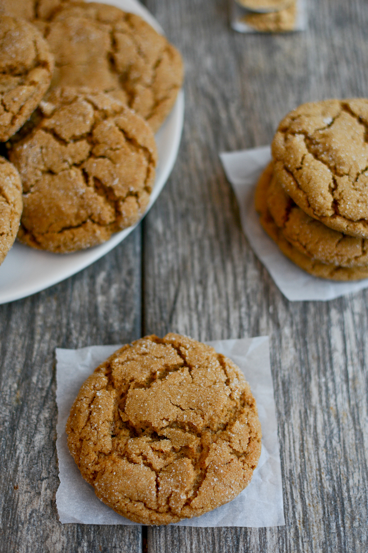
**Report the depth value at the round cookie located at column 165, row 430.**
26.3cm

**Looking at this photo, what's the depth of the spot at column 207, row 387?**
27.1cm

**I want the depth gap: how far behind the spot at column 98, row 412 is the spot at column 133, row 329?**
4.2cm

**What distance is there between the white parchment paper located at column 230, row 514 and the round cookie located at column 165, row 430?**
4.8cm

**please estimate depth for the white parchment paper located at column 230, row 514**
26.7cm

**i need the depth for the spot at column 317, row 240**
29.0cm

**Distance of the spot at column 98, row 412 relative to the spot at column 133, row 329?**
5.5cm

